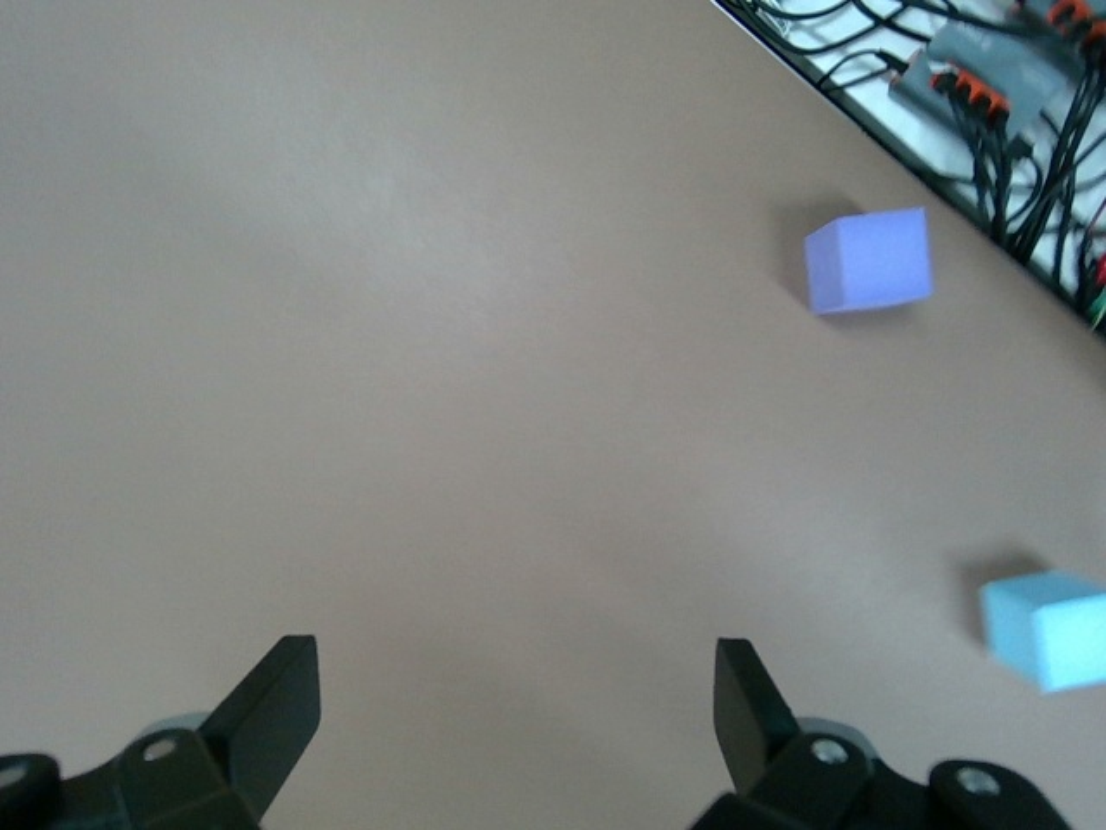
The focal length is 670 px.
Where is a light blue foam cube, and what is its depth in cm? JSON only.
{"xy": [1042, 618], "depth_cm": 47.1}
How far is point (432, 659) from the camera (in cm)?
52.9
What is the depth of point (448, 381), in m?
0.514
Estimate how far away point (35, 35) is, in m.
0.494
